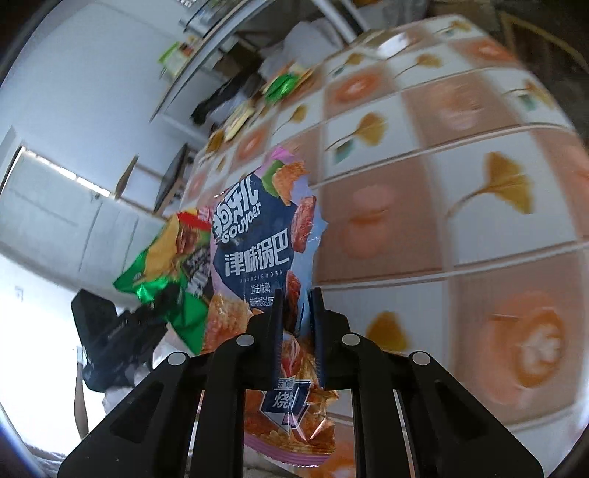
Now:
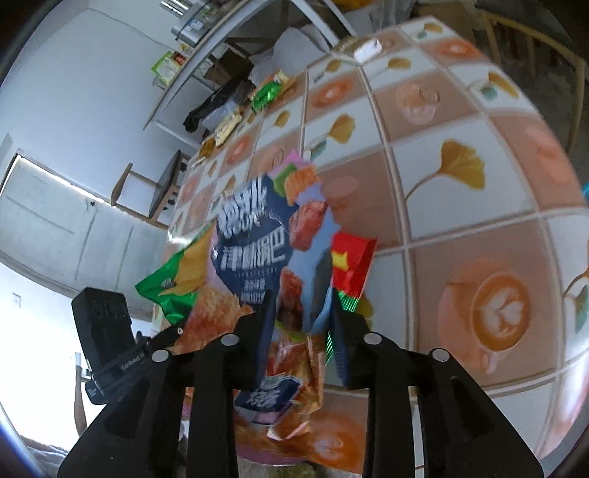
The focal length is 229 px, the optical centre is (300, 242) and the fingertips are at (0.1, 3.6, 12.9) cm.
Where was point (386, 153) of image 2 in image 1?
[423, 161]
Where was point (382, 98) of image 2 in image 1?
[414, 97]
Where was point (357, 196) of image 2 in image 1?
[392, 208]
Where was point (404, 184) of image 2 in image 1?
[445, 199]
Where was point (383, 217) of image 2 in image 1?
[423, 236]
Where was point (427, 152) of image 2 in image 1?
[469, 164]
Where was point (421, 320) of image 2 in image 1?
[460, 356]
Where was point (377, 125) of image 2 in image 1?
[410, 128]
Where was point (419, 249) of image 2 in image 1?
[462, 278]
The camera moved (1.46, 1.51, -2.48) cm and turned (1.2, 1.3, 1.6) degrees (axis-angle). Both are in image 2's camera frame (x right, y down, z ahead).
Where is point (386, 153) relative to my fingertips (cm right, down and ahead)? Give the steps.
In image 1: (423, 161)
Lens distortion: too large to triangulate
Estimated depth ~ 17.2 cm
Right of the camera ~ 7.2 cm
Down from the camera ~ -7.5 cm
From the fingertips = (right, down, depth) - fingertips = (7.2, -7.5, 17.2) - (0.1, 3.6, 12.9) = (7.1, -11.1, 4.3) cm
Between the fingers? no
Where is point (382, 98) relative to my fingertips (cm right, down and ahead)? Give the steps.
In image 1: (414, 97)
Lens distortion: too large to triangulate
Estimated depth ~ 19.7 cm
Right of the camera ~ 8.8 cm
Down from the camera ~ -15.4 cm
From the fingertips = (right, down, depth) - fingertips = (8.8, -15.4, 19.7) - (0.1, 3.6, 12.9) = (8.7, -19.0, 6.8) cm
Between the fingers? no
